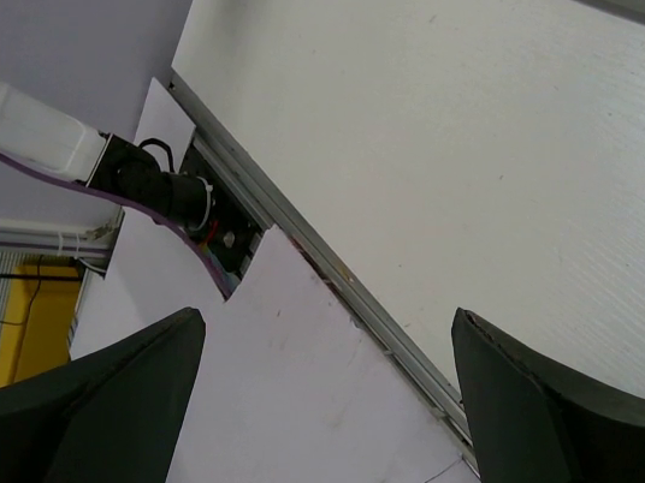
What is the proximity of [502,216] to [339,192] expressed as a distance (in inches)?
6.33

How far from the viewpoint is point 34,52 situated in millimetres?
678

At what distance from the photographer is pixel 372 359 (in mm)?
373

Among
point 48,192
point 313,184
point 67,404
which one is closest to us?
point 67,404

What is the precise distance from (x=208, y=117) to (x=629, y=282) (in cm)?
53.3

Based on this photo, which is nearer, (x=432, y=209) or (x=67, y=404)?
(x=67, y=404)

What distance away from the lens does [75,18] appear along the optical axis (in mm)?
680

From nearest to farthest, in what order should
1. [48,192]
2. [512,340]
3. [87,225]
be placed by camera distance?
[512,340] → [48,192] → [87,225]

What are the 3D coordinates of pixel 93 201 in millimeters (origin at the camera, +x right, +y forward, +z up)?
(-394, 834, 69)

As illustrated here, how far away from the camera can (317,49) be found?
1.543ft

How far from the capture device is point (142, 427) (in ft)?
0.34

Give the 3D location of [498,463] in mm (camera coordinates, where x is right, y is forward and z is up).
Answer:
(40, 101, -50)

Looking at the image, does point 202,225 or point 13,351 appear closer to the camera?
point 202,225

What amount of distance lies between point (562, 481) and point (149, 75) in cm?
82.4

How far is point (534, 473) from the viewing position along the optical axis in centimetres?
8.1

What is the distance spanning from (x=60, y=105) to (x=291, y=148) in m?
0.45

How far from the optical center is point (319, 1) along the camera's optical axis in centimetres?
47.4

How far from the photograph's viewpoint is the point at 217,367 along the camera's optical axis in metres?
0.55

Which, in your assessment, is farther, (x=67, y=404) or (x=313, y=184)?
(x=313, y=184)

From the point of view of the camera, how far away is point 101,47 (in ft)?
2.35

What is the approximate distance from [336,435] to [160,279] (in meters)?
0.41

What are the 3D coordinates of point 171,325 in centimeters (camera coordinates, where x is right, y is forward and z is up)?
(-3.9, 12.5, -2.2)

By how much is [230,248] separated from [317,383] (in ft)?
0.64
